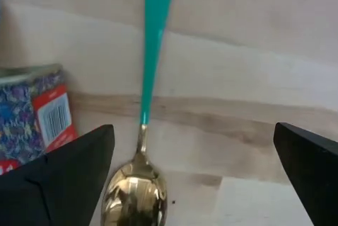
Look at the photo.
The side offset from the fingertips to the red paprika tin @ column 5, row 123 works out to 83 millimetres left.
